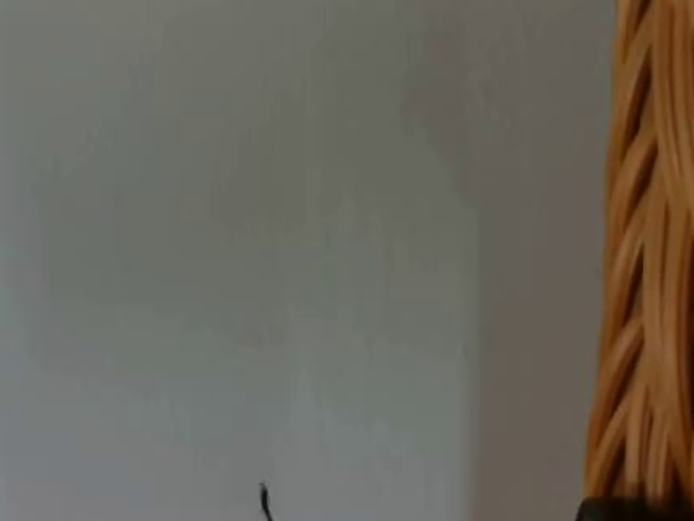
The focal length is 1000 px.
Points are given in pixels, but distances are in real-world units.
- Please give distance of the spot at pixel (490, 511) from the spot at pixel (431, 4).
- 10.0 centimeters
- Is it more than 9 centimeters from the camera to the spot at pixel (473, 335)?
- Yep
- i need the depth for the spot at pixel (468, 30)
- 18.4 centimeters
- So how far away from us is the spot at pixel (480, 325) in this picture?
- 19.6 centimeters
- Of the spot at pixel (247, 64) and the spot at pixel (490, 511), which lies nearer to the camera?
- The spot at pixel (247, 64)
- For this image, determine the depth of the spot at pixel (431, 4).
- 18.0 centimeters
